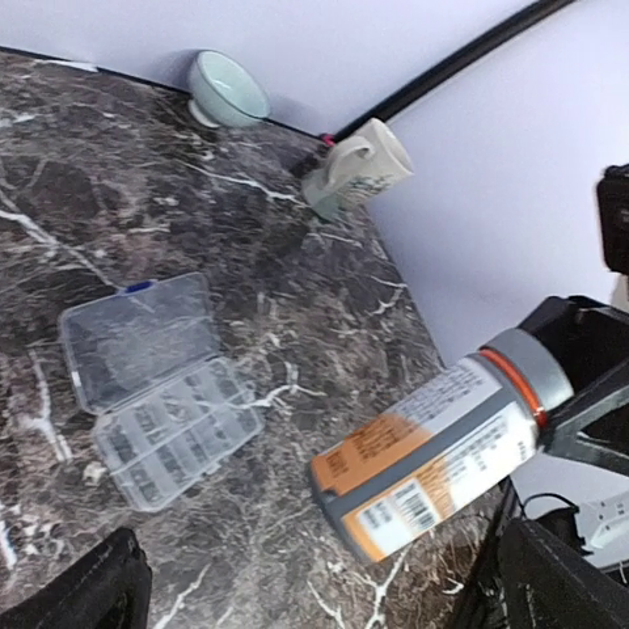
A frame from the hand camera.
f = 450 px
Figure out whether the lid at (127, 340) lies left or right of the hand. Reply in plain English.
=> I'm going with left.
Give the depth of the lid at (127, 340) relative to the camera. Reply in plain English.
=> It's 29.8 cm away.
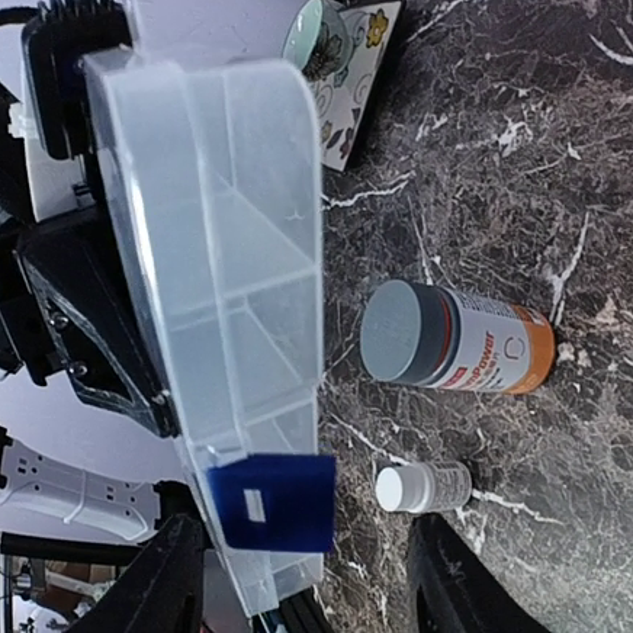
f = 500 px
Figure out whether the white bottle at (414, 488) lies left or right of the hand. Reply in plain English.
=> I'm going with right.
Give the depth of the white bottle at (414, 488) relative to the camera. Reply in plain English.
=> It's 28.0 cm away.
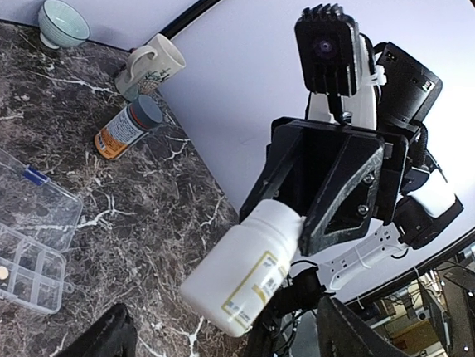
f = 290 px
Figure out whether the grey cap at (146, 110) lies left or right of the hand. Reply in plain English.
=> I'm going with left.
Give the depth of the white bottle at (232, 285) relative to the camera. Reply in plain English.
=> It's 10.3 cm away.
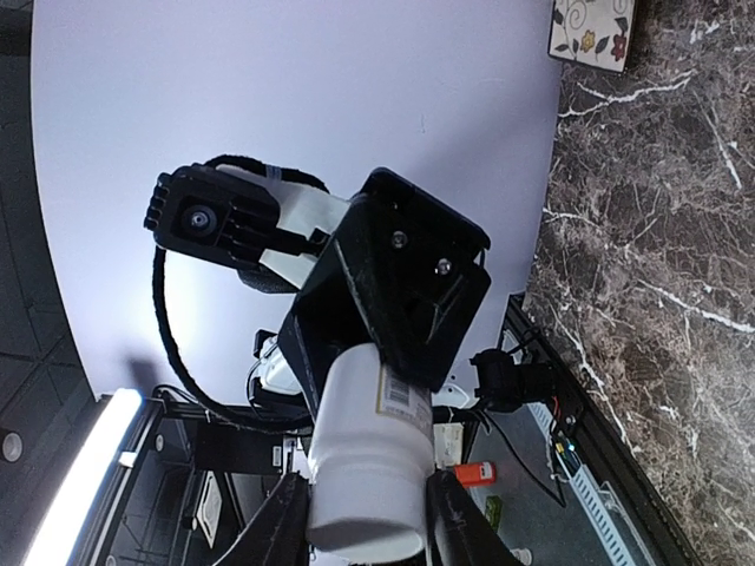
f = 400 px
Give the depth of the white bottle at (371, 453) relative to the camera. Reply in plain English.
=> It's 8.7 cm away.
